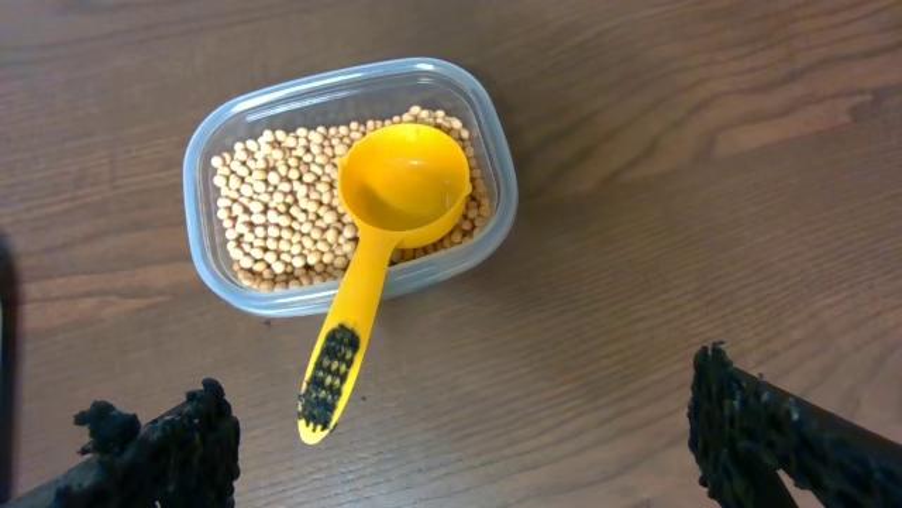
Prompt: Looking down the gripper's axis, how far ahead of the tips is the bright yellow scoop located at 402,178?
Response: Looks like 16.7 cm.

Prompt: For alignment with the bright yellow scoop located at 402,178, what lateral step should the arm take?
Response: 2.5 cm to the left, roughly.

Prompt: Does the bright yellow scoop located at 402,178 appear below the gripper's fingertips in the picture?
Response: No.

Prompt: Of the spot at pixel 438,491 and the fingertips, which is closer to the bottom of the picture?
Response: The spot at pixel 438,491 is closer to the bottom edge than the fingertips.

